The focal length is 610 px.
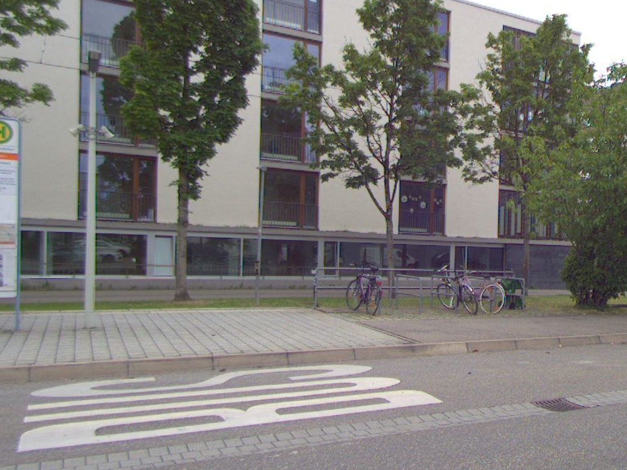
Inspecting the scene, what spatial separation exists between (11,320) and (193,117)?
9.67 meters

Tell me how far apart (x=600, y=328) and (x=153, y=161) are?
61.0 feet

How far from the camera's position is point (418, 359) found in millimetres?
8529

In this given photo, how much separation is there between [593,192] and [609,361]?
228 inches

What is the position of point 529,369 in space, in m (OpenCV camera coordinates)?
(2.94, 1.76, 7.95)

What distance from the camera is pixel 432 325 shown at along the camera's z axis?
11.0 meters

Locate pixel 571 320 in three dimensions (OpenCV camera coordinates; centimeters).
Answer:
(537, 170, 1206)

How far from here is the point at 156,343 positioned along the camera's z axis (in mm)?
8939

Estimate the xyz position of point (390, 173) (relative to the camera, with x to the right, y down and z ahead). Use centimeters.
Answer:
(299, -227, 2369)

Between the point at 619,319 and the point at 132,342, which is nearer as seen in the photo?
the point at 132,342

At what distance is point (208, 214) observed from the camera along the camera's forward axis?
83.5ft

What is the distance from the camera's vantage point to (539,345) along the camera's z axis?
9931 mm

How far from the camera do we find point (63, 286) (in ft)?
70.9

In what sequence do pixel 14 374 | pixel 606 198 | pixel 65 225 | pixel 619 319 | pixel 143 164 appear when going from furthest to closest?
1. pixel 143 164
2. pixel 65 225
3. pixel 606 198
4. pixel 619 319
5. pixel 14 374

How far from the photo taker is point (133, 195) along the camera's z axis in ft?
81.1

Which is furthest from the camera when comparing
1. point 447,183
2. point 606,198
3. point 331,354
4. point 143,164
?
point 447,183

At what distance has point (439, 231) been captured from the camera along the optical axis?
2759 cm

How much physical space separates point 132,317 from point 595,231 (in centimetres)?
1099

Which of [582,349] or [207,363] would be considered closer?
[207,363]

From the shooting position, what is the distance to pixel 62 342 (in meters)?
8.95

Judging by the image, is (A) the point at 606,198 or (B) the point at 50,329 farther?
(A) the point at 606,198

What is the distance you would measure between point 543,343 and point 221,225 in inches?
639

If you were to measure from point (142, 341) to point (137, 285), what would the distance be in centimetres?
1402
